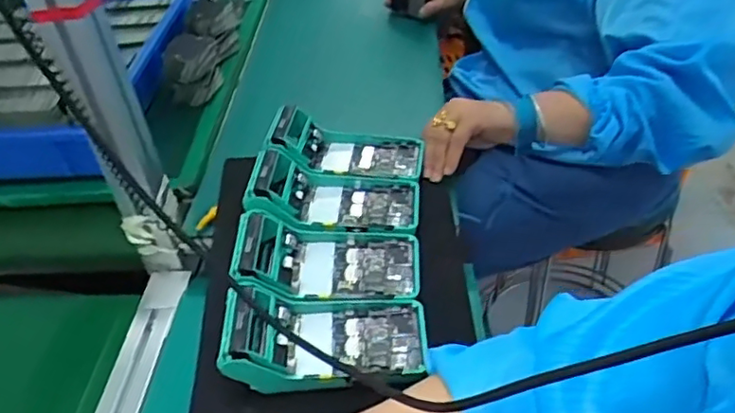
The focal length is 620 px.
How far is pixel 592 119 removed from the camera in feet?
2.07

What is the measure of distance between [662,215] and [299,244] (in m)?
0.59

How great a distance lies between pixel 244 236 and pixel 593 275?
944 mm

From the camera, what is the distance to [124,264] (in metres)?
0.71

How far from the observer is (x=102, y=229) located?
27.26 inches

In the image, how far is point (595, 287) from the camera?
1302 mm

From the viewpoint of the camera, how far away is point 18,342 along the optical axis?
0.99m

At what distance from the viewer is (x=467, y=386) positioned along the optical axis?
414 mm

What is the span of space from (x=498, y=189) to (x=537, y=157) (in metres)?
0.07

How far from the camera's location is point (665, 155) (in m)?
0.62

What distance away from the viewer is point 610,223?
0.90 meters

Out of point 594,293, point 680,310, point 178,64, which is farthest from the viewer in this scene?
point 594,293

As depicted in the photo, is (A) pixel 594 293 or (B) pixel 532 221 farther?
(A) pixel 594 293

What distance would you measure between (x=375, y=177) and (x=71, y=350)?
2.231 feet

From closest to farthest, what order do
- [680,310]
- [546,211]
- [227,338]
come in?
[680,310]
[227,338]
[546,211]

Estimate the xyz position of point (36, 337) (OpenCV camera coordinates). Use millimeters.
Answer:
(-529, 210, 997)

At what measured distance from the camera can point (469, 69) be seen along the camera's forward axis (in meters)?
0.93

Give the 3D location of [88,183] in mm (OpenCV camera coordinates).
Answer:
(-319, -27, 713)

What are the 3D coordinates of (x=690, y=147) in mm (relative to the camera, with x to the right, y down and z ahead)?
(317, -58, 614)

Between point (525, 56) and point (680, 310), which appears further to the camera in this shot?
point (525, 56)

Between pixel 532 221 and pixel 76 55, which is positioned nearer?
pixel 76 55

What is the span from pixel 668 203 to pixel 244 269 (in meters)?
0.64

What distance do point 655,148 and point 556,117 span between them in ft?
0.33
